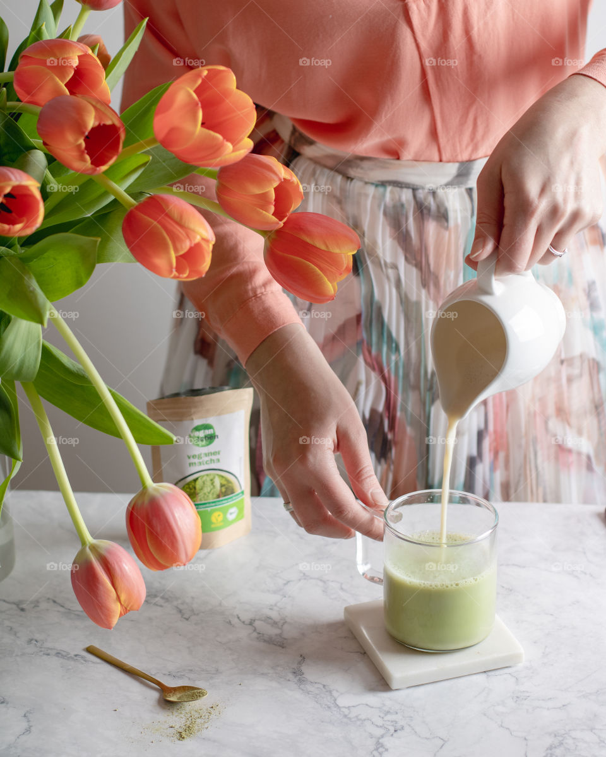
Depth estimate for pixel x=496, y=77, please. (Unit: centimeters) 101.7
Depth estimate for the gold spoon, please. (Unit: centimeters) 81.8
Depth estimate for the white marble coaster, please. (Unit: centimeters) 83.5
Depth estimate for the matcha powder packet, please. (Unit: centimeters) 98.0
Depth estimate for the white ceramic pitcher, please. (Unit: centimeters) 81.2
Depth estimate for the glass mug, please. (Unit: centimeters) 84.5
